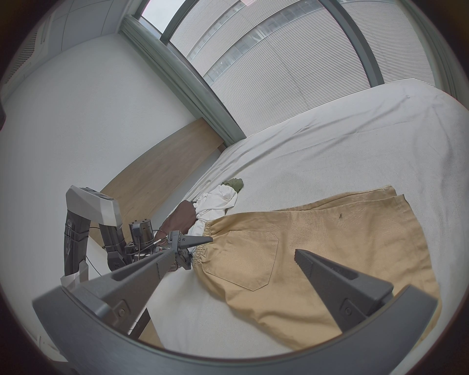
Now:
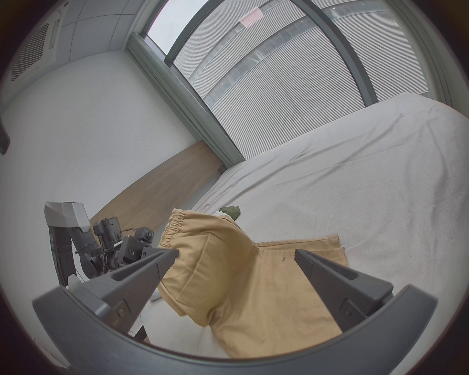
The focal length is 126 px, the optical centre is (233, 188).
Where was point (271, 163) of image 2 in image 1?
[274, 138]
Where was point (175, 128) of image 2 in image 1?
[173, 106]
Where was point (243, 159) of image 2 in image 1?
[244, 136]
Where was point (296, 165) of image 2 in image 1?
[301, 138]
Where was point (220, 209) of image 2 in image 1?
[222, 183]
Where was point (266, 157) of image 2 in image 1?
[269, 133]
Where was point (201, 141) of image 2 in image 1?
[201, 119]
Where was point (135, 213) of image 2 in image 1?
[135, 193]
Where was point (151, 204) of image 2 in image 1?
[151, 183]
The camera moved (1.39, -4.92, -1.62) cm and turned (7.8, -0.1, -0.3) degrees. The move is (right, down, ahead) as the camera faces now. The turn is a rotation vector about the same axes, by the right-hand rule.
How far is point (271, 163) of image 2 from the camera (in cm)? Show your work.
In image 1: (274, 138)
Lens distortion: small
Corrected for the turn = (274, 138) rotated by (-7.8, 0.1, 0.3) degrees = (273, 157)
Disparity in y = 157 - 163 = -6 px, too small to triangulate
Depth: about 80.5 cm
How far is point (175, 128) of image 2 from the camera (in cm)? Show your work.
In image 1: (173, 106)
Lens distortion: too large to triangulate
Depth: about 128.1 cm
